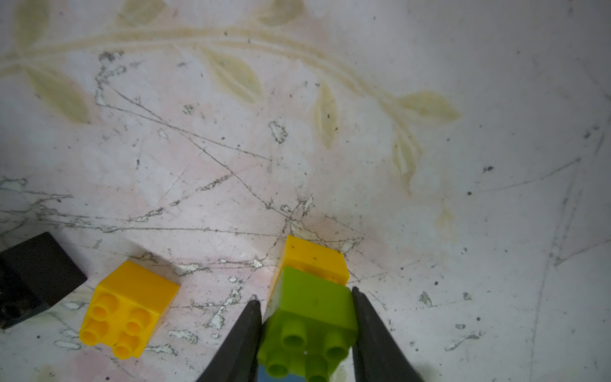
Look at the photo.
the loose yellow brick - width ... 3.1 cm.
